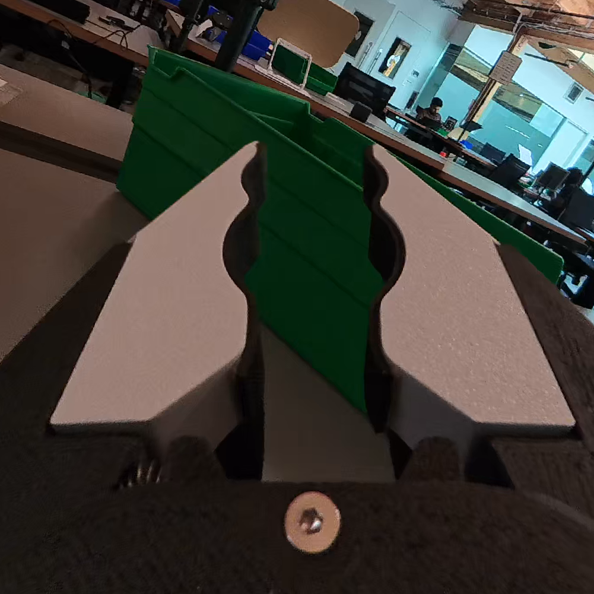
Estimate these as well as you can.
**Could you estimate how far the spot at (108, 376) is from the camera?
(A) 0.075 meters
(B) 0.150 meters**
(A)

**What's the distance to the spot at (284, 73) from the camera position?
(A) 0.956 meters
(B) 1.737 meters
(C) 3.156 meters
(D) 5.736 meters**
(B)

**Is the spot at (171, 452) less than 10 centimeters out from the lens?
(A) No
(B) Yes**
(B)

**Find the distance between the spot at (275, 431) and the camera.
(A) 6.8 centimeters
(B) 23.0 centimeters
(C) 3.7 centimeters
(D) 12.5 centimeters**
(B)

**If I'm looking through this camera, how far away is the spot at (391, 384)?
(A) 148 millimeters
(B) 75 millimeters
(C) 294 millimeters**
(B)

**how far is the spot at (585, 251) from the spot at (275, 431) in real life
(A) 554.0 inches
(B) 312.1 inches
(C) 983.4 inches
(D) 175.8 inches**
(D)

